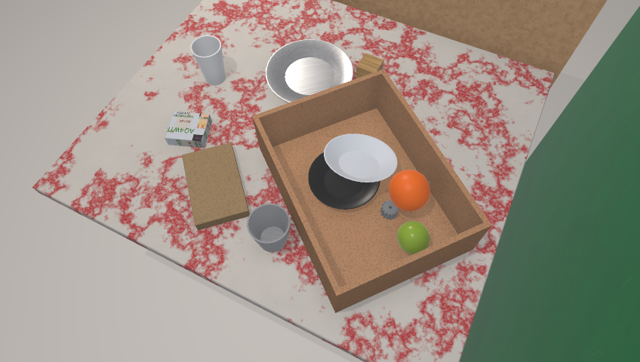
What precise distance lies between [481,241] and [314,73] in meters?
0.555

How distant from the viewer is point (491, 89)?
1097mm

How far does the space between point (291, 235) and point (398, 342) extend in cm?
28.6

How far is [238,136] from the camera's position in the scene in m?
1.040

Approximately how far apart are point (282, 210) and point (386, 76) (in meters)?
0.364

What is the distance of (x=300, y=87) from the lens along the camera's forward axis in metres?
1.103

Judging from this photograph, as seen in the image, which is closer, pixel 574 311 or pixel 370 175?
pixel 574 311

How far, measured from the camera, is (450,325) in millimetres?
830

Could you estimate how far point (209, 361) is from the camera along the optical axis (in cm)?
153.5

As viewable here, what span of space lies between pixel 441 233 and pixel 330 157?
0.271 m

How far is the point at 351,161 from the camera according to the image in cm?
95.5

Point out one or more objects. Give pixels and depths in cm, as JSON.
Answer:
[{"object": "gear", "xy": [389, 210], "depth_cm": 91.5}]

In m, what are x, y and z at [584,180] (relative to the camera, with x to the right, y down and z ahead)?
(0.464, -0.001, 0.799)

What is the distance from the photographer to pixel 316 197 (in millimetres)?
957

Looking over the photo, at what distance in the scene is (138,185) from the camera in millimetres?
981

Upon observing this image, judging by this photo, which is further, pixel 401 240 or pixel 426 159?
pixel 426 159

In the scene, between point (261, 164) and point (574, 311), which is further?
point (261, 164)

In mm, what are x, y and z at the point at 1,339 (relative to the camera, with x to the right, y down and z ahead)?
(-1106, 551, 1579)
